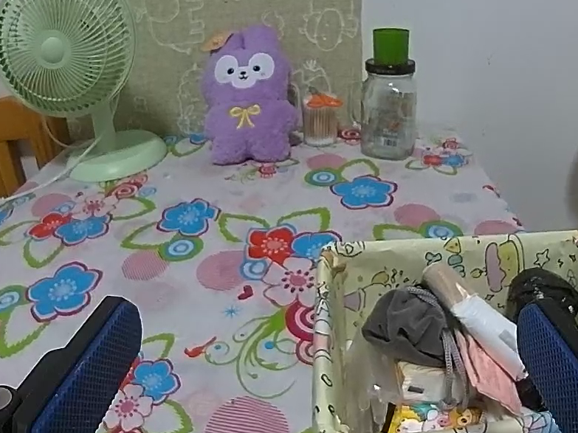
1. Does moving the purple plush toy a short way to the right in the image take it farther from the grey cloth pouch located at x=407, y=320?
no
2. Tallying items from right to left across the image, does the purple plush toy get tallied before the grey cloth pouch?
no
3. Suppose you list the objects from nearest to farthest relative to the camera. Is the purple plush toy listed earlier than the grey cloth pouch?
no
